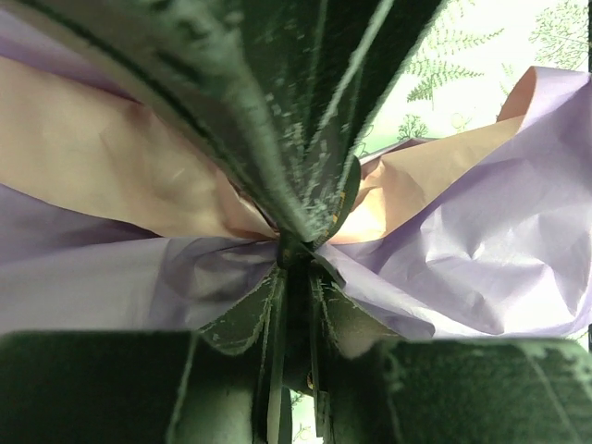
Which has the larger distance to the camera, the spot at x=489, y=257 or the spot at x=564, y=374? The more distant is the spot at x=489, y=257.
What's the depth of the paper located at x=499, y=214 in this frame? Roughly 0.144 m from the viewpoint.
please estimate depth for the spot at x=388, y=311 It's about 0.133 m away.
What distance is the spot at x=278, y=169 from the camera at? 0.070 m or so.
